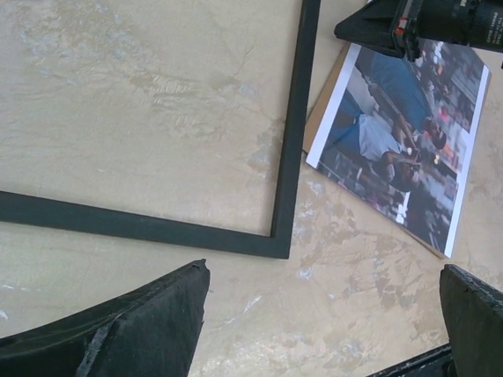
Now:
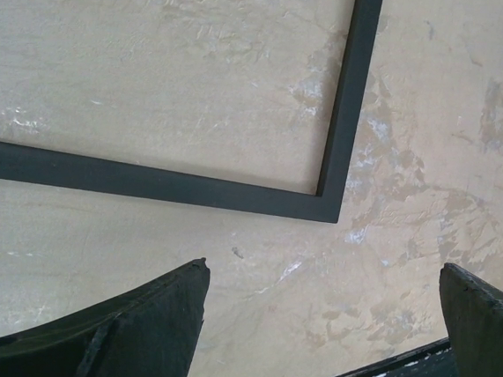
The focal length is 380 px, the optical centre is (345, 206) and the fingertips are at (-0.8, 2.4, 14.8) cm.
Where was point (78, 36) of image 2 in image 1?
[91, 125]
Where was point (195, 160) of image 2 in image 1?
[174, 212]
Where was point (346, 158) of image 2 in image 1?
[292, 208]
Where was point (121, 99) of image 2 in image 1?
[119, 167]
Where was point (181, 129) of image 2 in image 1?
[163, 189]
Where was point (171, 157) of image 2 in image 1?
[156, 210]
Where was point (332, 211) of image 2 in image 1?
[284, 249]
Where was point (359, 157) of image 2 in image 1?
[302, 209]
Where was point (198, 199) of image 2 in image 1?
[177, 239]
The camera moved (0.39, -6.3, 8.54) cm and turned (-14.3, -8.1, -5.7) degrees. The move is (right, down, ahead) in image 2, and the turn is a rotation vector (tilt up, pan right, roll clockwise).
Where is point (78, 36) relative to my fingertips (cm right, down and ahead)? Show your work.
In image 1: (91, 125)
Lens distortion: small
Without the rotation = (91, 125) rotated by (14.3, 8.1, 5.7) degrees = (157, 6)
Shift in x = 157 − 78 = 79 px
Pixels from centre = 157 − 345 = -188 px
Depth = (focal length × move right − pixels from centre × move ahead) ÷ shift = (380 × 0.39 − (-188) × 8.54) ÷ 79 = (148.2 − (-1605.52)) ÷ 79 = 1753.72 ÷ 79 = 22.2 cm
Right of the camera ≈ -15.8 cm
Down from the camera ≈ -10.2 cm
From the fingertips = (right, down, depth) − fingertips = (-15.8, -10.2, 22.2) − (-0.8, 2.4, 14.8) = (-15.0, -12.6, 7.4) cm
Would closing now pinch that exact spot? no
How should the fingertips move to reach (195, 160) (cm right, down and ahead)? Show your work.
In image 1: (174, 212)
Lens distortion: small
Without the rotation = (174, 212) rotated by (14.3, 8.1, 5.7) degrees = (236, 103)
Shift in y = 103 − 160 = -57 px
Pixels from centre = 103 − 206 = -103 px
Depth = (focal length × move down − pixels from centre × move ahead) ÷ shift = (380 × (-6.3) − (-103) × 8.54) ÷ (-57) = (-2394 − (-879.62)) ÷ (-57) = -1514.38 ÷ (-57) = 26.6 cm
Right of the camera = (x − centre x) × depth ÷ focal length = (195 − 345) × 26.6 ÷ 380 = -10.5 cm
Down from the camera = (y − centre y) × depth ÷ focal length = (160 − 206) × 26.6 ÷ 380 = -3.2 cm
From the fingertips = (right, down, depth) − fingertips = (-10.5, -3.2, 26.6) − (-0.8, 2.4, 14.8) = (-9.7, -5.6, 11.8) cm
Would closing now pinch that exact spot? no
